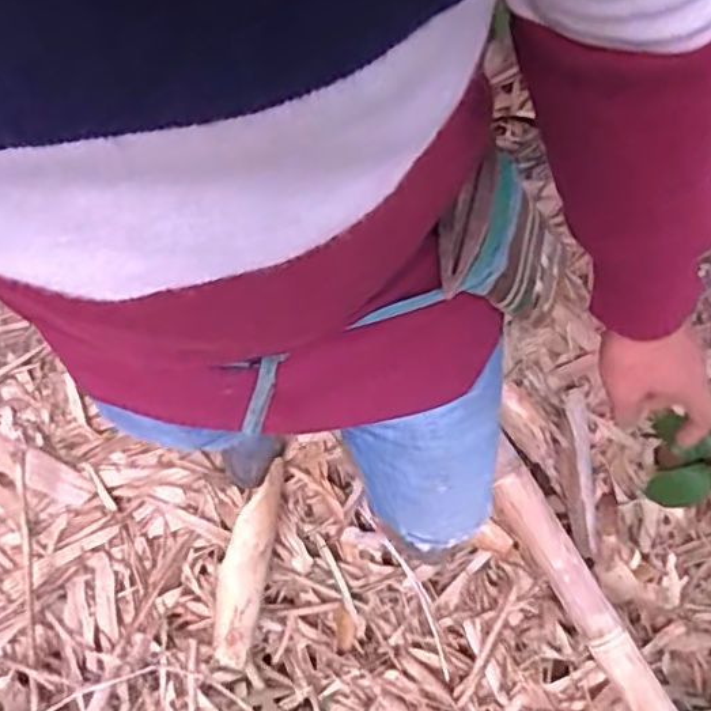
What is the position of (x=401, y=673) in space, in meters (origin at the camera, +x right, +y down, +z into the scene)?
(0.089, 0.613, 1.454)

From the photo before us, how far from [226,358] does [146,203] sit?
0.544 ft

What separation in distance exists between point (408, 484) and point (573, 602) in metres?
0.685

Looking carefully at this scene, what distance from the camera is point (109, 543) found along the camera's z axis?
3.972ft

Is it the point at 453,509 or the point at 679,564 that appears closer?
the point at 453,509

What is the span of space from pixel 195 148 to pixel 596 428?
1.308 m

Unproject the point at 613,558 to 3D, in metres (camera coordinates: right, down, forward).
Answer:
(0.469, 0.368, 1.368)

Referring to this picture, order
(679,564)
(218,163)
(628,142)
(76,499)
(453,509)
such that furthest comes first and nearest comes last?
1. (679,564)
2. (76,499)
3. (453,509)
4. (628,142)
5. (218,163)

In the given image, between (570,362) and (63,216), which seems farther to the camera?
(570,362)

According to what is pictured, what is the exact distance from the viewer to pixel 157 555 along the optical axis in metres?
1.235

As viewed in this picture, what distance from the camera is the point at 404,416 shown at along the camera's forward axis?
586 mm

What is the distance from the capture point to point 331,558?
4.331ft

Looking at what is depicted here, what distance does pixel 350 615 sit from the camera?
1.325 m

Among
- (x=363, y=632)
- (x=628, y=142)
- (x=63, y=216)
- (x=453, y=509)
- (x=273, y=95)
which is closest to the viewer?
(x=273, y=95)

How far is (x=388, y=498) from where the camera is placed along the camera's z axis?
2.365 ft

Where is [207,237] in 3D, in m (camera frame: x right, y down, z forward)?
(-0.054, -0.043, 0.280)

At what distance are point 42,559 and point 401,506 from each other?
2.393 feet

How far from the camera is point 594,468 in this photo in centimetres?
139.0

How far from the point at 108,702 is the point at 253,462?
44.2 centimetres

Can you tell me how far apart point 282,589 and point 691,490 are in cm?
69.9

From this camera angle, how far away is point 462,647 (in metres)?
1.471

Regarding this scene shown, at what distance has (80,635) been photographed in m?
1.203

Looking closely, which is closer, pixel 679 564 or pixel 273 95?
pixel 273 95
